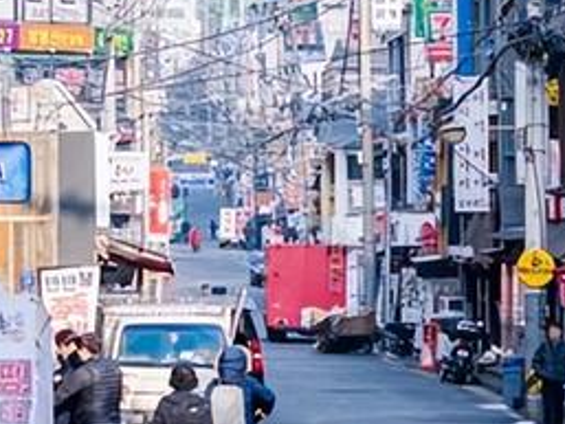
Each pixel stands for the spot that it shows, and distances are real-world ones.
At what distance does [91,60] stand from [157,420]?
5179 centimetres

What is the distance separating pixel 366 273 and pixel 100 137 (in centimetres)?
3791

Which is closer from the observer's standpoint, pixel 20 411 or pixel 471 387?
pixel 20 411

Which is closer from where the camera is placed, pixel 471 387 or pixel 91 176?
pixel 91 176

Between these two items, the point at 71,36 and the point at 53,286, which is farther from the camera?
the point at 71,36

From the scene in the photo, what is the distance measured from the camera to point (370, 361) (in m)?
68.4

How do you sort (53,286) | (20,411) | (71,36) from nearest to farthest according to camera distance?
(20,411) → (53,286) → (71,36)

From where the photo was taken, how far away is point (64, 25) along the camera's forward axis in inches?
2761

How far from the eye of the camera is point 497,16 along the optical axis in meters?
57.4

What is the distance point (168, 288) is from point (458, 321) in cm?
1874

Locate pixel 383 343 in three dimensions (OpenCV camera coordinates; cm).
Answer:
(318, 414, 7301)

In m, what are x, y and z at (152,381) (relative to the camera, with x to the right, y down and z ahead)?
(-1.76, 2.30, 31.52)

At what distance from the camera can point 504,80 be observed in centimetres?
5783

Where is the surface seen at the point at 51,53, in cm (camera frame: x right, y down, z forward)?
(-684, -469, 6870)

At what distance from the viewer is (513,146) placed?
188 feet

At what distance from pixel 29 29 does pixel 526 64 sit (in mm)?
26264

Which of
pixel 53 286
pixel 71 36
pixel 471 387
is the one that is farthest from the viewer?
pixel 71 36

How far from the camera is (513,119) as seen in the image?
188 feet

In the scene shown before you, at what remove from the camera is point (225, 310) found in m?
33.2

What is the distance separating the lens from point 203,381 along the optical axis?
101 feet

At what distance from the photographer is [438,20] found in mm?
68184

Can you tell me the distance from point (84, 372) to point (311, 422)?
754 inches

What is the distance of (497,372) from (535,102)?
1296cm
